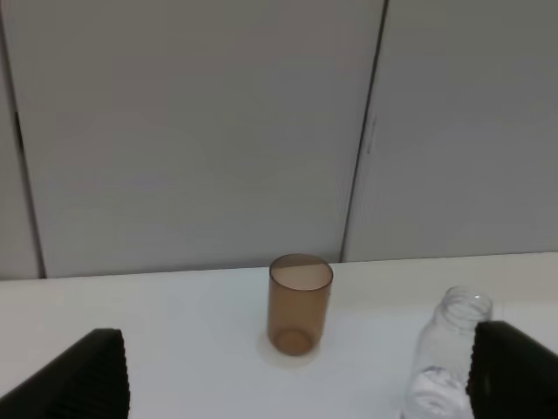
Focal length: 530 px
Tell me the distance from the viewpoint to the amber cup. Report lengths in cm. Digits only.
53.5

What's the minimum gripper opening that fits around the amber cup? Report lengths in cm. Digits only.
6.1

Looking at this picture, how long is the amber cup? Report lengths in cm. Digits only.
11.0

